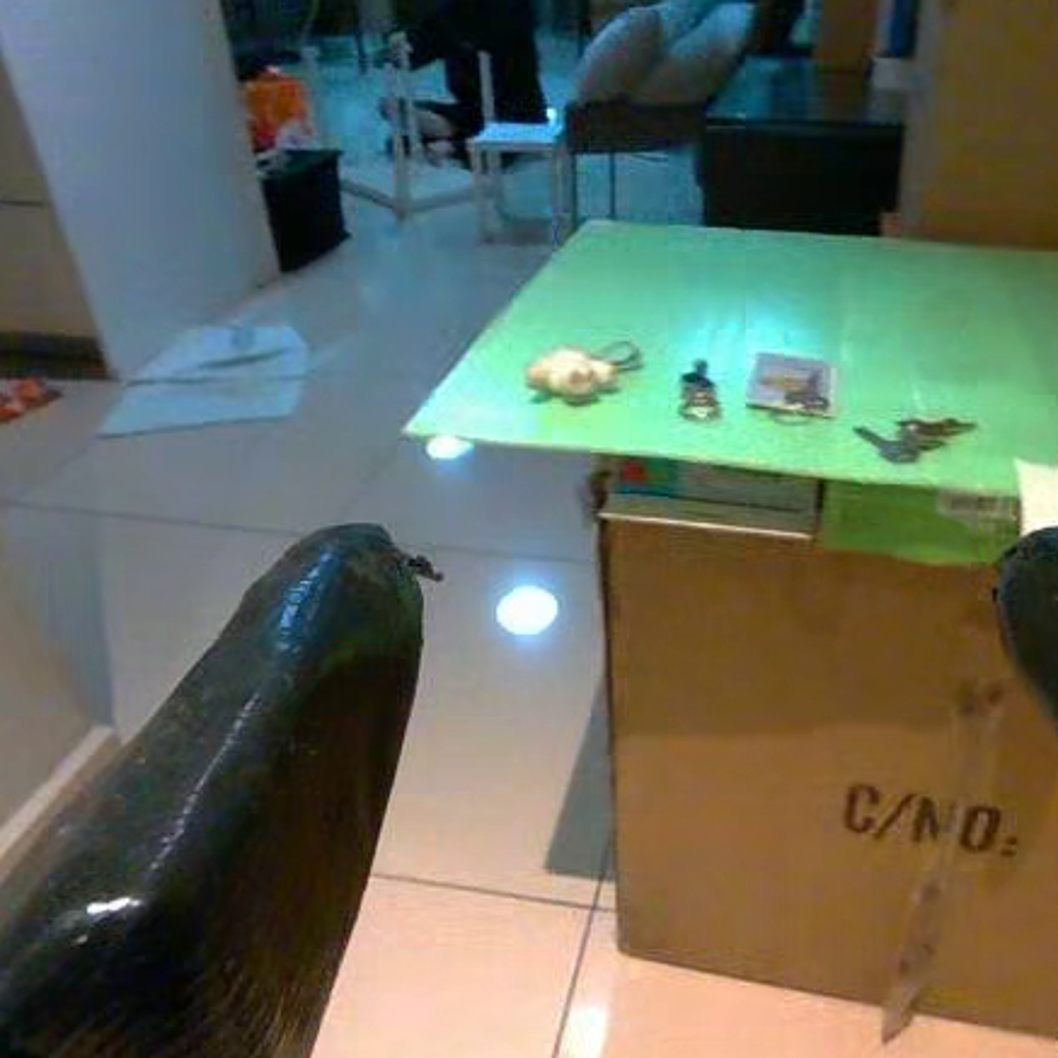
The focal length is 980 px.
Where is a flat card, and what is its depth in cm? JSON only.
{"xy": [792, 383], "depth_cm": 59.3}
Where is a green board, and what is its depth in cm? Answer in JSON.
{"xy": [1054, 354], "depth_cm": 64.5}
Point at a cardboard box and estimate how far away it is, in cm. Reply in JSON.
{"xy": [911, 790], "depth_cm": 68.4}
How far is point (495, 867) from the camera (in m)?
0.968
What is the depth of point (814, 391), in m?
0.583
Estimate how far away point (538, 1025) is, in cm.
84.9
